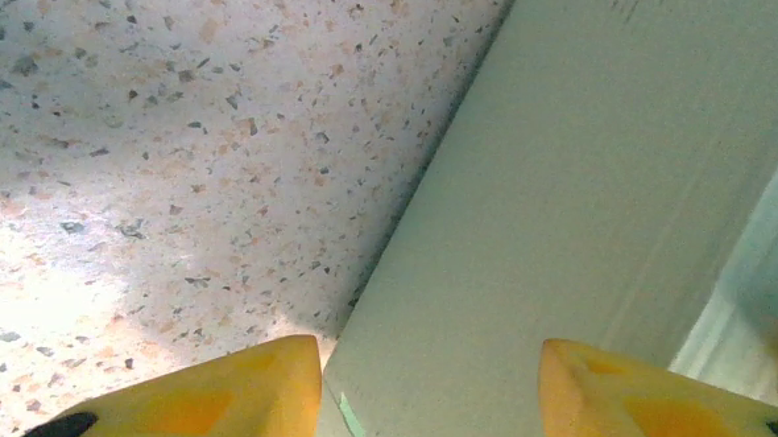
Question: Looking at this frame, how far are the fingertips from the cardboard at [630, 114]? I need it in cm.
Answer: About 7.2 cm from the cardboard at [630, 114].

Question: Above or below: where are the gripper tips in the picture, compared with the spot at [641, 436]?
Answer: The gripper tips appear above the spot at [641, 436] in the picture.

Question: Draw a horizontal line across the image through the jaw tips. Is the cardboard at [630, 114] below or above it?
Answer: The cardboard at [630, 114] appears above the jaw tips in the image.

